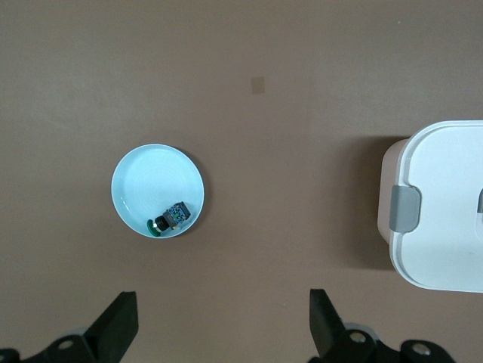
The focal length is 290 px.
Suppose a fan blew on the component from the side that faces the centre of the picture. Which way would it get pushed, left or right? Left
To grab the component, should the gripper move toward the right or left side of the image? Left
